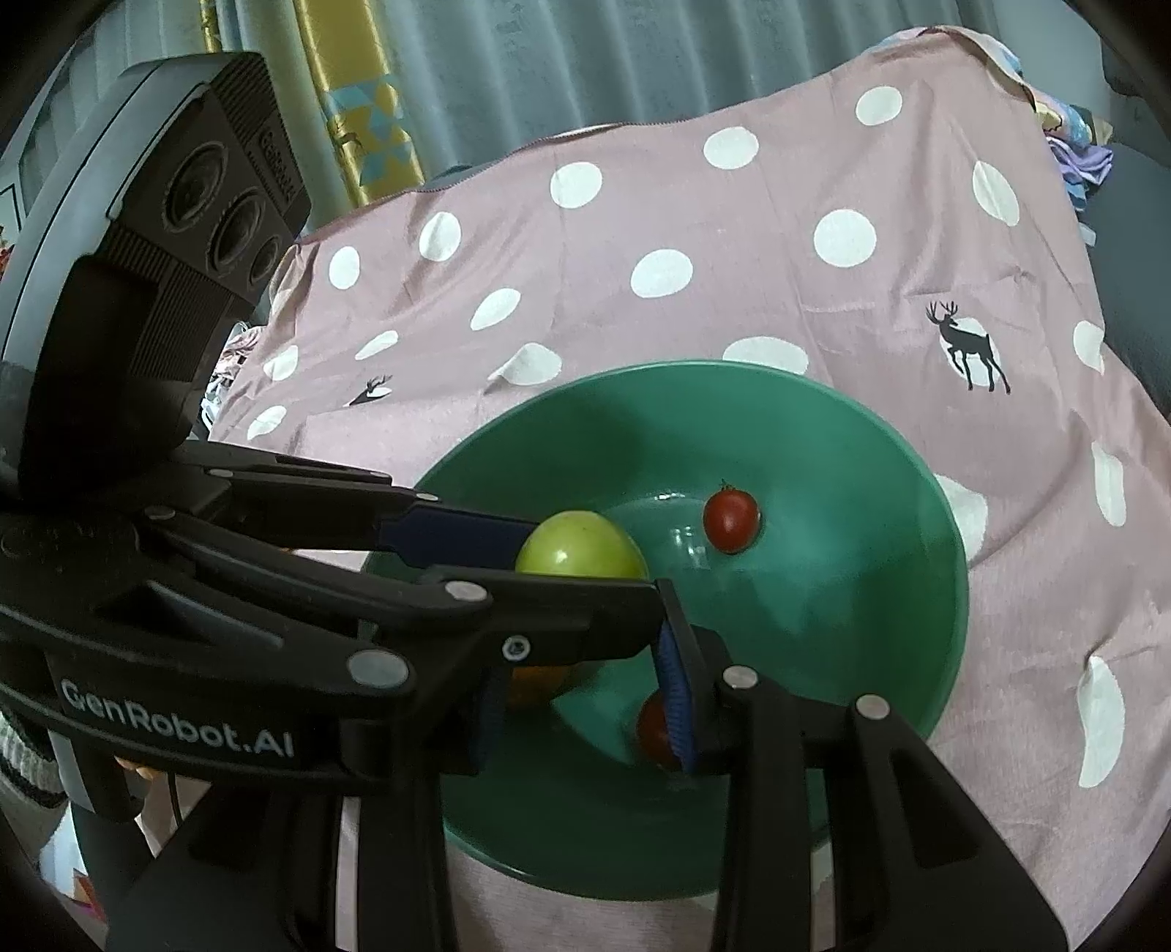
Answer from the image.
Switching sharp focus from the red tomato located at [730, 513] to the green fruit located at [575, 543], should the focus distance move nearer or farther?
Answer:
nearer
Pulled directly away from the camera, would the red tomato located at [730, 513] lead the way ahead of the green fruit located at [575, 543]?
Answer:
yes
